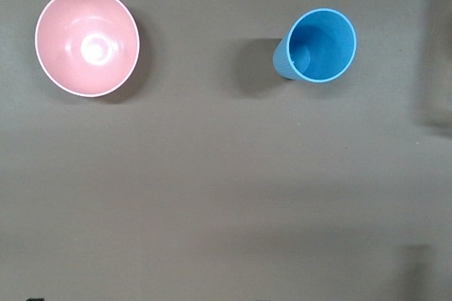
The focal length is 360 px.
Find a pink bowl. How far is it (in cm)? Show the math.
Pixel: (86, 37)
Edge pixels: (40, 18), (135, 65)
Size in pixels = √((135 - 40)² + (65 - 18)²) = 106 px
Physical size ≈ 13.5 cm
Depth = focal length · physical size / size in pixels = 360 · 13.5 / 106 = 45.8 cm
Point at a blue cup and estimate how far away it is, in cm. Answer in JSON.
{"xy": [316, 52], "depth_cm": 49.6}
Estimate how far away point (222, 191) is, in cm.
55.1
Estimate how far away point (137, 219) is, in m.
0.557
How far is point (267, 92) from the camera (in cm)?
52.5
